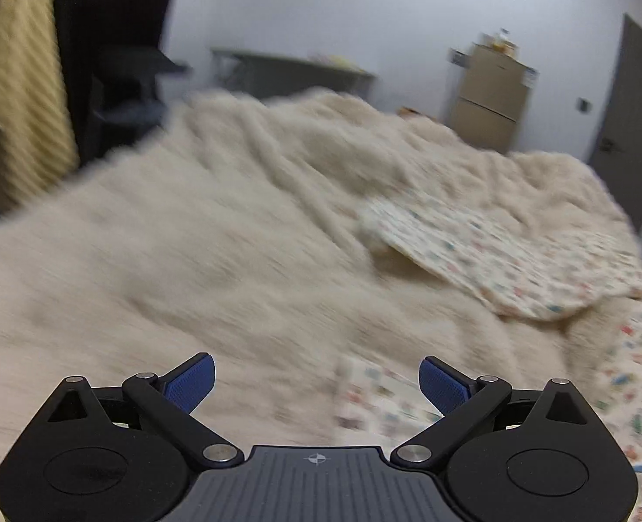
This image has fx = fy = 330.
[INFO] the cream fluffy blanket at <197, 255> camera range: 32.7 centimeters
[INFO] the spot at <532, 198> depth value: 67.2 centimeters
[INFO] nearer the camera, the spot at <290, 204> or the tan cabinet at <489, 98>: the spot at <290, 204>
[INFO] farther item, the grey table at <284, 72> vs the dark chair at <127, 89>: the grey table
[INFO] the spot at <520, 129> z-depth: 173.6 centimeters
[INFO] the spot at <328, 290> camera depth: 33.8 centimeters
